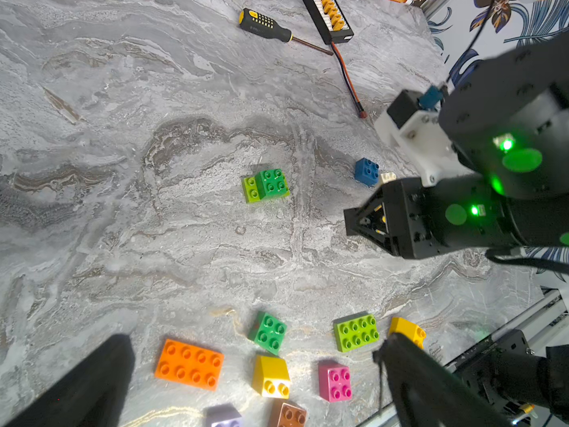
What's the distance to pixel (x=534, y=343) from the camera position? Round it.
58 cm

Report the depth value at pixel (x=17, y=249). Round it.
23 cm

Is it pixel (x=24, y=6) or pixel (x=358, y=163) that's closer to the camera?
Pixel (x=24, y=6)

